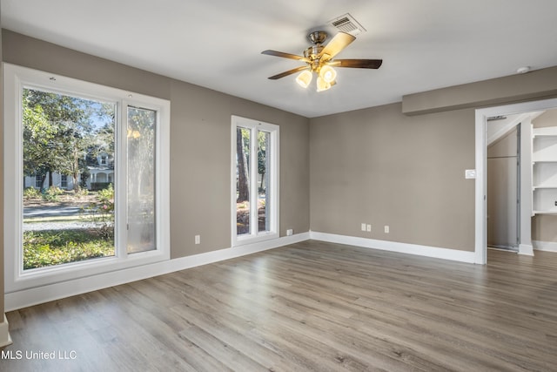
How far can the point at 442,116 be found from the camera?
453cm

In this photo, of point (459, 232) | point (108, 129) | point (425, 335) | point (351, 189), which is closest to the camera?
point (425, 335)

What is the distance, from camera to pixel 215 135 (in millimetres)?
4371

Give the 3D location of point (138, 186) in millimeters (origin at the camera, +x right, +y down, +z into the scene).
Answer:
(-1795, 11, 3641)

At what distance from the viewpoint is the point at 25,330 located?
2293 millimetres

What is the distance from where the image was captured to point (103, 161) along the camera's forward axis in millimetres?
3355

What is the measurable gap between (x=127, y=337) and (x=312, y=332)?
1450mm

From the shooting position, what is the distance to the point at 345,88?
4.23 m

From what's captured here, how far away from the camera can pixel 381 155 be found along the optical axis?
519 cm

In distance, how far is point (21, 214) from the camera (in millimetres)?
2729

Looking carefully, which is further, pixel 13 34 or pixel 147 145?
pixel 147 145

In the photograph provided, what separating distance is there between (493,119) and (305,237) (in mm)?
4161

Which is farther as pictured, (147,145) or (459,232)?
(459,232)

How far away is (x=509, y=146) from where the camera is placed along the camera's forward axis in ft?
17.4

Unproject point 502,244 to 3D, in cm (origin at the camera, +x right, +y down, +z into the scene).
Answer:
(426, 111, 539)

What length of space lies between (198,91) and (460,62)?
3.41 meters

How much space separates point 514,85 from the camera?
3.68 meters

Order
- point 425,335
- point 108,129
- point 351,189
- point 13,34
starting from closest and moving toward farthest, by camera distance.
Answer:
point 425,335
point 13,34
point 108,129
point 351,189

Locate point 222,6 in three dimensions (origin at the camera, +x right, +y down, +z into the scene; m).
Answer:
(-0.45, -1.45, 2.28)

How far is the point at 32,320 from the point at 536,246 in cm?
731

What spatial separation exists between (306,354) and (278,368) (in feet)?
0.83

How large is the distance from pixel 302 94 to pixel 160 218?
2.84 meters

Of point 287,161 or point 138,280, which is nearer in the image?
point 138,280
